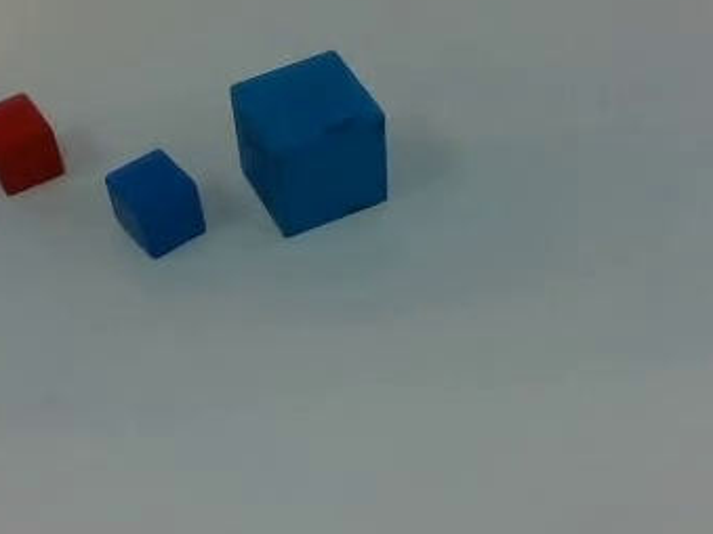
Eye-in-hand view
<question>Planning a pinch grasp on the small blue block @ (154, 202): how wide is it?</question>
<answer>approximately 1.5 inches</answer>
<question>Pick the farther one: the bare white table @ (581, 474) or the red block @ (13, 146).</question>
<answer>the red block</answer>
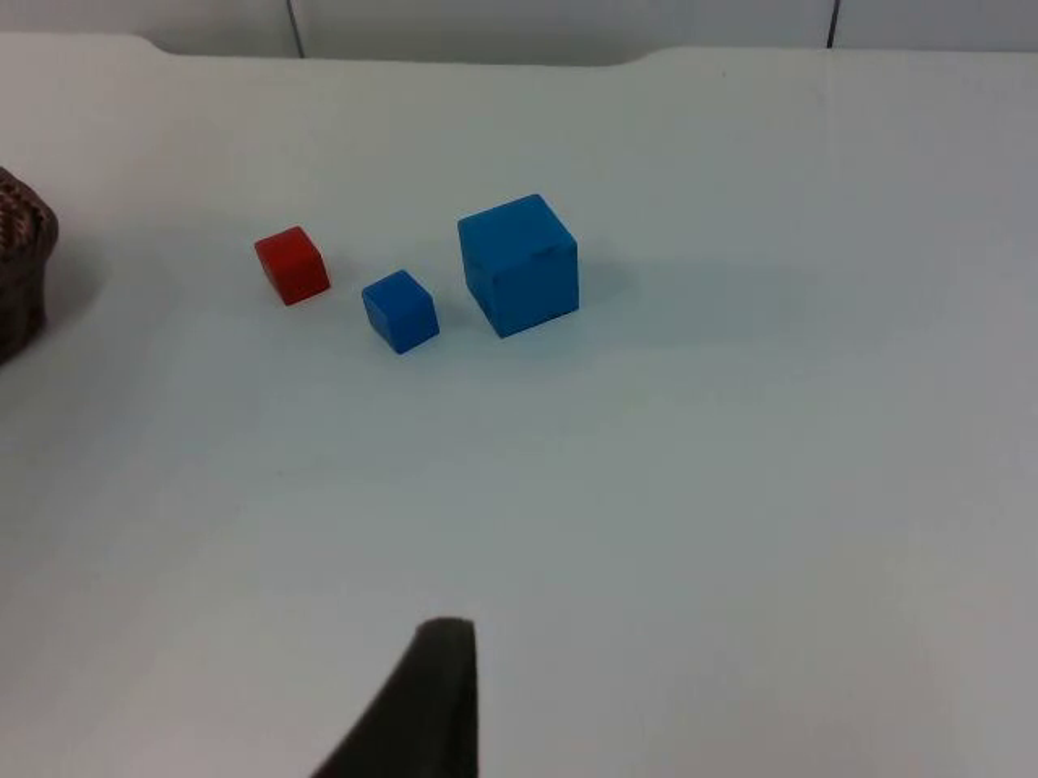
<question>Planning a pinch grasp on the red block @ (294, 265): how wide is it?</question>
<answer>approximately 1.3 inches</answer>
